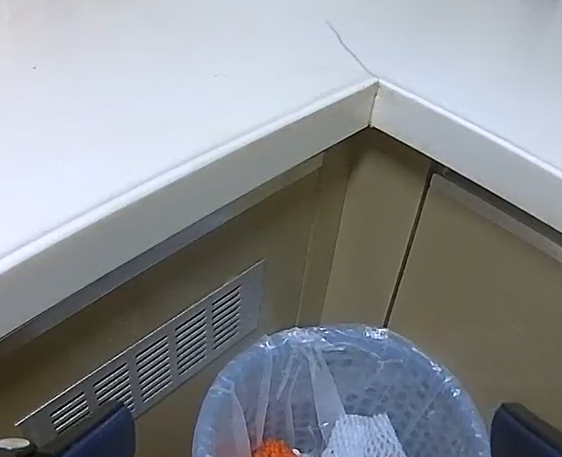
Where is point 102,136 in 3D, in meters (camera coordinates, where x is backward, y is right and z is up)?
(-0.357, -0.104, 0.054)

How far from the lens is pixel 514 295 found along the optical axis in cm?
46.6

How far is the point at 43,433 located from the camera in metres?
0.379

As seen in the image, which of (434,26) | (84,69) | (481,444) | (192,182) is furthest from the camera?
(434,26)

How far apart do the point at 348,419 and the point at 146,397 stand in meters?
0.226

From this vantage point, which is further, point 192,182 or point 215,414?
point 215,414

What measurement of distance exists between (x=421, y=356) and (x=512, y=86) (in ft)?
0.822

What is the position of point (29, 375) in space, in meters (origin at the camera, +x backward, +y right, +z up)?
(-0.347, -0.150, -0.085)

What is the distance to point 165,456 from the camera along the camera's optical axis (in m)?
0.520

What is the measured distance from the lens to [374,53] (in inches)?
18.98

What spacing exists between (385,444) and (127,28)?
0.441m

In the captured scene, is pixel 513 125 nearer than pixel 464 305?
Yes

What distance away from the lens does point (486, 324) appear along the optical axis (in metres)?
0.498

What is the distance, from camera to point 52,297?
0.978ft

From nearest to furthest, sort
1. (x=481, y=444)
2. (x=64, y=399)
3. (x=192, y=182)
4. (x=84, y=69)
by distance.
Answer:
(x=192, y=182)
(x=64, y=399)
(x=84, y=69)
(x=481, y=444)

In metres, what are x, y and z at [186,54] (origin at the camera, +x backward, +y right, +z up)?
(-0.452, -0.071, 0.128)

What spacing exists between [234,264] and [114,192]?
16.3 cm

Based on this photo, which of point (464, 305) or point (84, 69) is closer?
point (84, 69)

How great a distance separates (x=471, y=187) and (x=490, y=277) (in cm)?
7.5

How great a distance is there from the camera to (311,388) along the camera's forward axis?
58.3 cm

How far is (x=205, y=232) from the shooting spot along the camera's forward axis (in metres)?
0.416

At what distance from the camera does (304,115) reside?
395 millimetres

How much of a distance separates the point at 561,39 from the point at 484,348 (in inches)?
12.98
